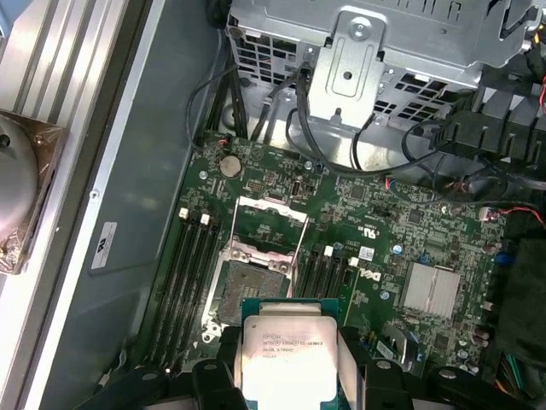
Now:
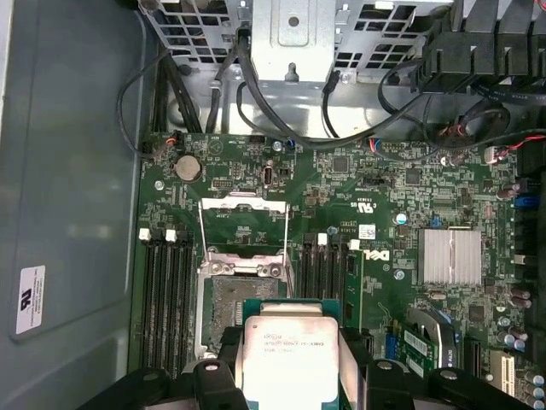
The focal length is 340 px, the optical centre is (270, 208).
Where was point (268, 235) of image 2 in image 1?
[284, 237]
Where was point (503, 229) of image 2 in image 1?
[480, 277]
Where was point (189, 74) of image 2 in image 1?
[248, 86]
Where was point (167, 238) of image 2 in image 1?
[201, 221]
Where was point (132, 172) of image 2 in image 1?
[184, 160]
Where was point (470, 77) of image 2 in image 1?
[477, 150]
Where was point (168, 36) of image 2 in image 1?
[240, 56]
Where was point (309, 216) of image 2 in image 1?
[321, 229]
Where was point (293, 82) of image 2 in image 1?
[336, 123]
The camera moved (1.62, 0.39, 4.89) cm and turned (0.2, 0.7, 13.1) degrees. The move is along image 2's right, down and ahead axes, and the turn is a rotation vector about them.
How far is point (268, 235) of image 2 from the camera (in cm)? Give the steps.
In image 1: (284, 237)
Lens distortion: small
With the camera's turn undone = (284, 237) rotated by (-0.2, -0.7, -13.1) degrees = (286, 235)
Disparity in x = 286 - 268 = 18 px
Pixels from centre = 286 - 270 = 16 px
Depth = (focal length · move right - pixels from centre · move ahead) / disparity = (340 · 1.62 - 16 · 4.89) / 18 = (550.8 - 78.24) / 18 = 472.56 / 18 = 26.3 cm
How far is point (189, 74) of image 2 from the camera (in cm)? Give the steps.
In image 1: (248, 86)
Lens distortion: small
With the camera's turn undone = (248, 86) rotated by (-0.2, -0.7, -13.1) degrees = (217, 96)
Disparity in x = 217 - 189 = 28 px
Pixels from centre = 217 - 270 = -53 px
Depth = (focal length · move right - pixels from centre · move ahead) / disparity = (340 · 1.62 - (-53) · 4.89) / 28 = (550.8 - (-259.17)) / 28 = 809.97 / 28 = 28.9 cm
